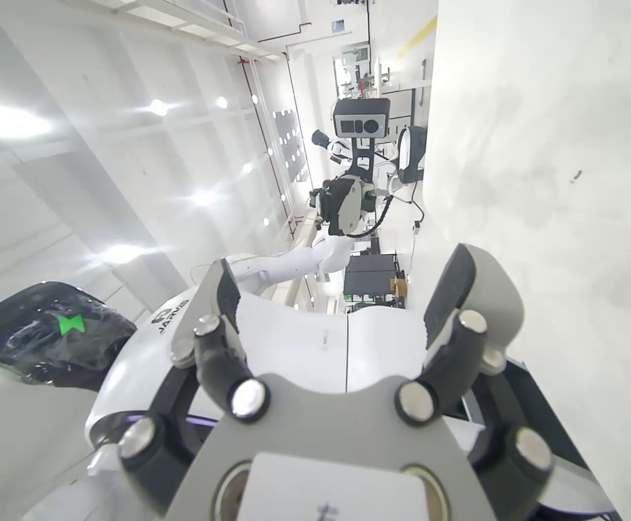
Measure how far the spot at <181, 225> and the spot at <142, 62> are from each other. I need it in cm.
292.7
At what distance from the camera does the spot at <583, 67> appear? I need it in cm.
16.7
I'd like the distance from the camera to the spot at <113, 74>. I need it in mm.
3542
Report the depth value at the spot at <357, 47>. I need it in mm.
5149
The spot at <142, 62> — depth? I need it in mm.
3920
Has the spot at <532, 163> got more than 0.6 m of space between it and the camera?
no
